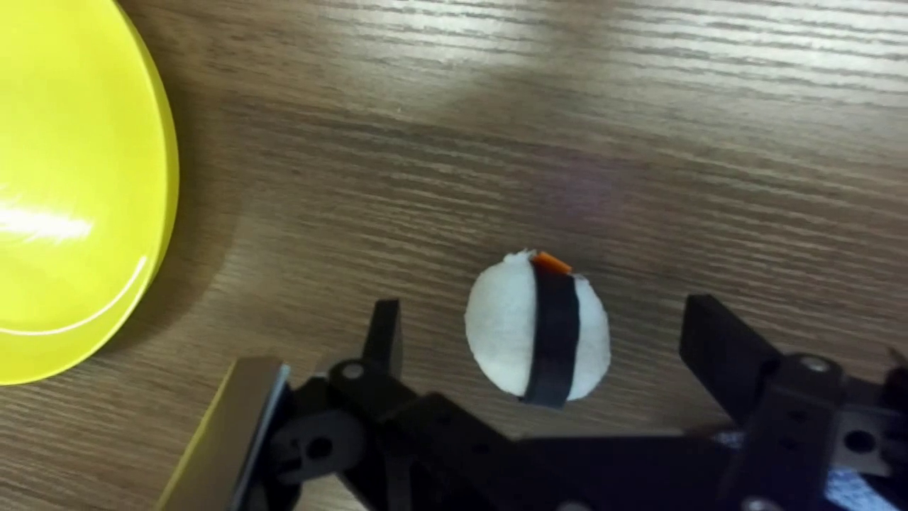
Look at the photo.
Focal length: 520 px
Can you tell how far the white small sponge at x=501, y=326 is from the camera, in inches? 6.1
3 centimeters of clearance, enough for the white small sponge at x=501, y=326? nope
